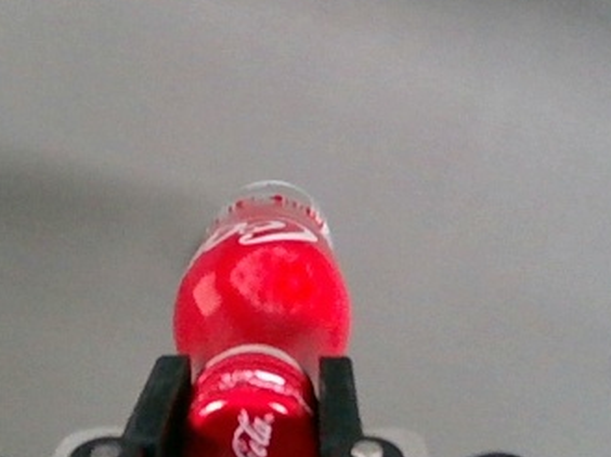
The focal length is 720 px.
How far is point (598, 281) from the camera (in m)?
0.724
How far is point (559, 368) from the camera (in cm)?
73.6
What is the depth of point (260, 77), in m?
0.654
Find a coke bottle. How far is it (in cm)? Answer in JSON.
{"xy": [262, 309], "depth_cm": 17.2}
